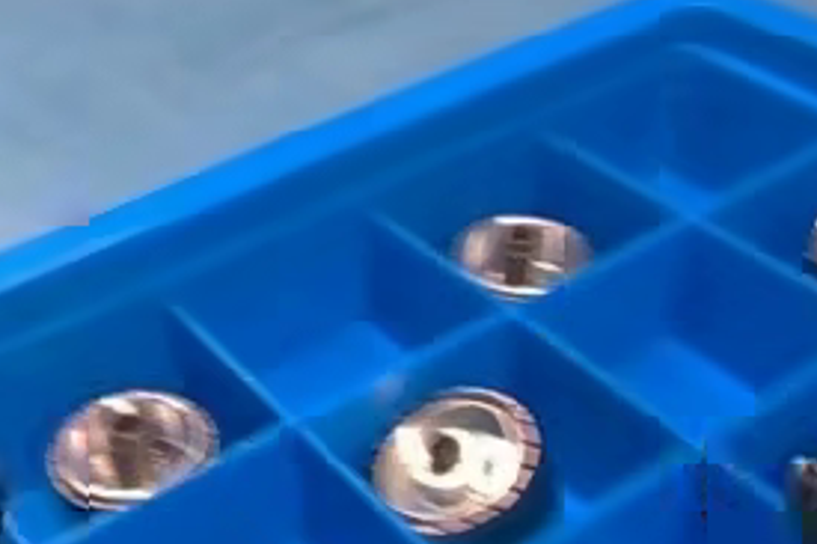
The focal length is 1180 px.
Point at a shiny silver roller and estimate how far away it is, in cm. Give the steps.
Location: (132, 444)
Endpoints: (55, 486), (197, 406)
Size in pixels = sqrt((197 - 55)^2 + (486 - 406)^2) = 163 px
True size ≈ 3.4 cm
Distance from the camera = focal length * true size / size in pixels = 1180 * 3.4 / 163 = 24.6 cm
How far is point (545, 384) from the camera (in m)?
0.25
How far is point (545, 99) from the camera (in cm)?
29.2
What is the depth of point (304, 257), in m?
0.27
